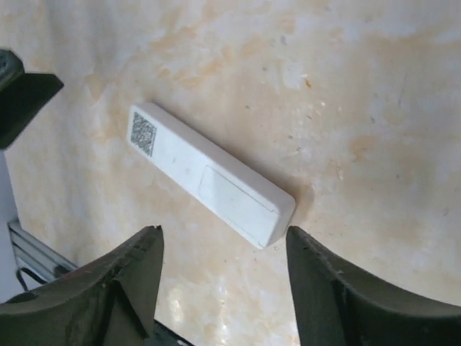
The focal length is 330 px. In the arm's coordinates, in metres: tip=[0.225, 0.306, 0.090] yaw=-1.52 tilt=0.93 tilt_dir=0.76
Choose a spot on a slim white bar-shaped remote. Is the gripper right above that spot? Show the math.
Slim white bar-shaped remote: at (241, 196)
Spot straight below the gripper: (295, 204)
Offset right in the image ≈ -0.031 m
Offset up in the image ≈ 0.002 m
Image right, in the arm's axes = (cos(yaw), sin(yaw)) = (cos(-1.52), sin(-1.52)) = (0.051, -0.999)
Image up, in the arm's axes = (-sin(yaw), cos(yaw)) = (0.999, 0.051)
Move = offset right · image right + offset up · image up = -0.031 · (0.051, -0.999) + 0.002 · (0.999, 0.051) = (0.000, 0.031) m
New position = tip + move = (0.225, 0.306) + (0.000, 0.031) = (0.225, 0.337) m
Length of the move = √(0.000² + 0.031²) = 0.031 m
Lined up (within 0.02 m)? 0.031 ≥ 0.02, so no
